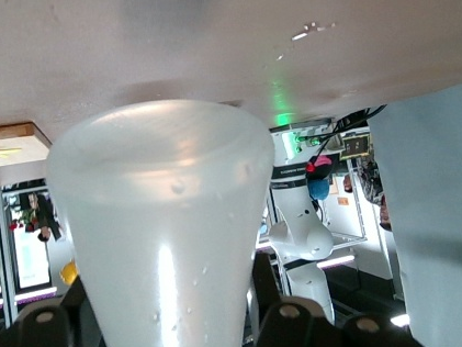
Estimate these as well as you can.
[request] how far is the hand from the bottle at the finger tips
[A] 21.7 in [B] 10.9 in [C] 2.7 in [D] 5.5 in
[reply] C
